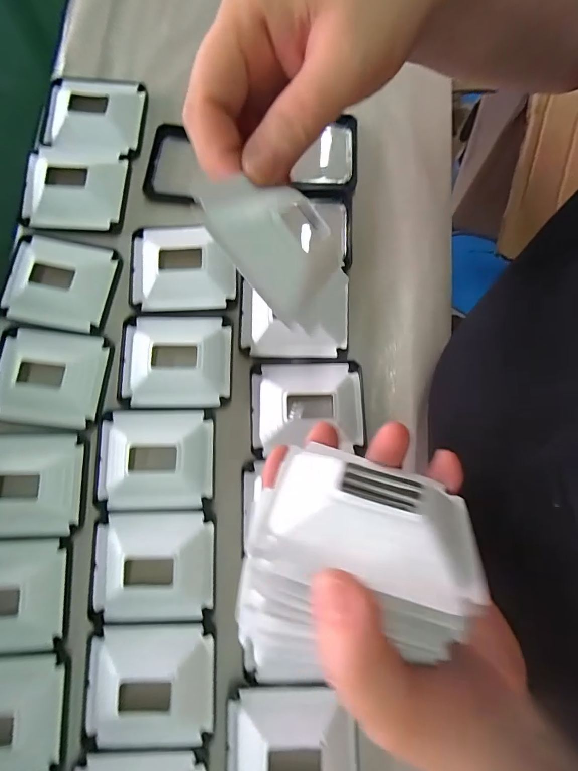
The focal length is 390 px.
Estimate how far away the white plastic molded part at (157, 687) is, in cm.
23.9
